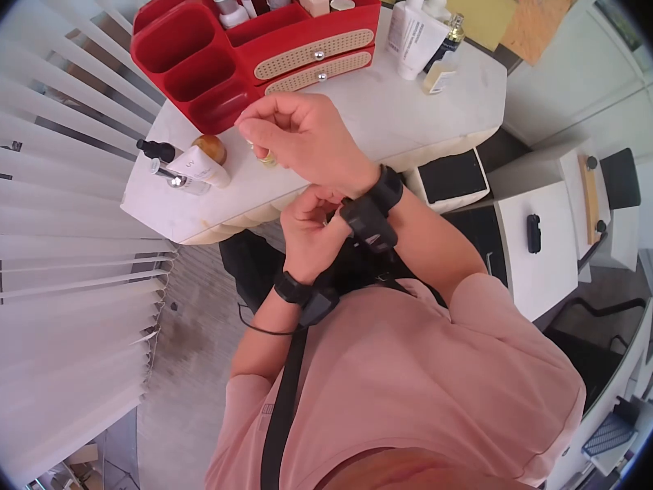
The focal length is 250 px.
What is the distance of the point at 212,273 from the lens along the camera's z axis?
110.7 centimetres

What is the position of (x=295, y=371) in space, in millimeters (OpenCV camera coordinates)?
(-40, 167, 300)

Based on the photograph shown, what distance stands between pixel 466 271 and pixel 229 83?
45.7 cm

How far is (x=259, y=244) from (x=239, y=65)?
0.432 m

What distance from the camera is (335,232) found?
11.68 inches

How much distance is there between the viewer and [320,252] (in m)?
0.307

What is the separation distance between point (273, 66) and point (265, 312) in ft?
1.233

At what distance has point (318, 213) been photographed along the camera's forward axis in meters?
0.326

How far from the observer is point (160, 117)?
401mm

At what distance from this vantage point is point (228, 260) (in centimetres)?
66.7

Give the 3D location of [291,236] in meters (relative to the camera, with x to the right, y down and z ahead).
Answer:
(-0.044, -0.011, 0.314)

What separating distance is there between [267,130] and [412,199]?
0.185 meters

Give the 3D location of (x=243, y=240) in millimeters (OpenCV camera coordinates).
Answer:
(-217, -12, 633)

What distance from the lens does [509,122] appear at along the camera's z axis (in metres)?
0.933

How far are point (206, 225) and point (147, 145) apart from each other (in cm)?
18.2

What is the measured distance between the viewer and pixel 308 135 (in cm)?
22.5

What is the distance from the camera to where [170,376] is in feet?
3.392
